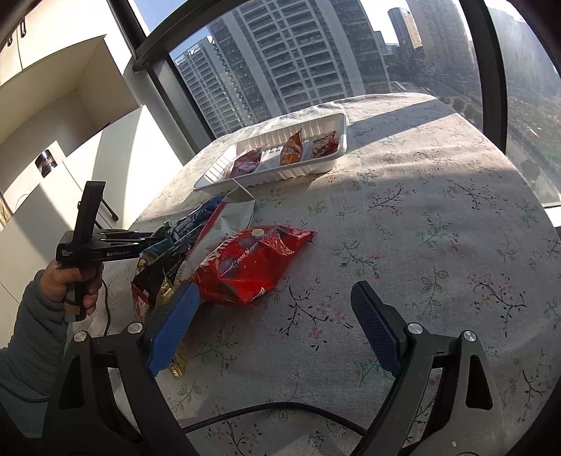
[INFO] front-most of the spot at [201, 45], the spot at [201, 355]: spot at [201, 355]
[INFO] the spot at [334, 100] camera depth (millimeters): 609
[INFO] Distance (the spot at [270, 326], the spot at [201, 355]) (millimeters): 70
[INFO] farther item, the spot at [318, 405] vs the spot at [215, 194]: spot at [215, 194]
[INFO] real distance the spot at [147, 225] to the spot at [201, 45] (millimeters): 677
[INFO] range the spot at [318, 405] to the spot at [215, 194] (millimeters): 357
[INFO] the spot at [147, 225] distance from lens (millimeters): 438
